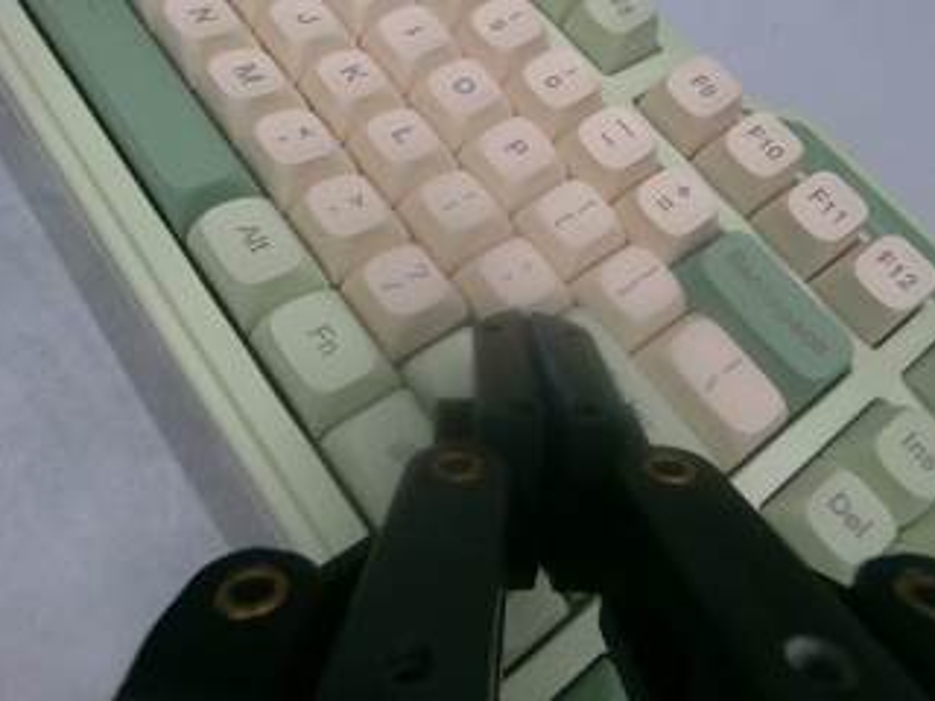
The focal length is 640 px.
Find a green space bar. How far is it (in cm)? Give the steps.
Location: (179, 153)
Opposite edges: (103, 121), (176, 73)
Size in pixels = √((176 - 103)² + (121 - 73)²) = 87 px
Actual size ≈ 1.7 cm
Depth = focal length × actual size / size in pixels = 640 × 1.7 / 87 = 12.5 cm
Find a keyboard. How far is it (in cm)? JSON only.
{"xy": [363, 170], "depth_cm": 12.8}
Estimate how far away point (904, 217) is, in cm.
14.6
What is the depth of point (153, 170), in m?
0.117
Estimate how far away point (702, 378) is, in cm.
11.5
